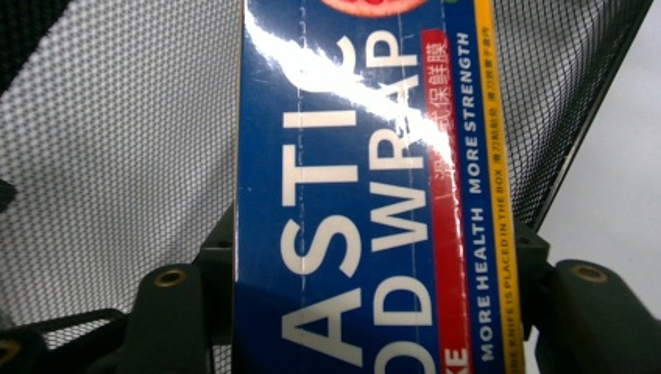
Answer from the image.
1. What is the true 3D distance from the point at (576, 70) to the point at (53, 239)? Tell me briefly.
Around 35.2 centimetres, point to point.
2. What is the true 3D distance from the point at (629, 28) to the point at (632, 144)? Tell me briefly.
Around 7.8 centimetres, point to point.
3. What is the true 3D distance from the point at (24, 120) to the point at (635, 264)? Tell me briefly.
Around 41.0 centimetres, point to point.
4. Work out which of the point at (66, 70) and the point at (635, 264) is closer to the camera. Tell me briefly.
Should be the point at (635, 264).
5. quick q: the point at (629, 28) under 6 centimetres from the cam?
No
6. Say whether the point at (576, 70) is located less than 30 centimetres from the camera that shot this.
Yes
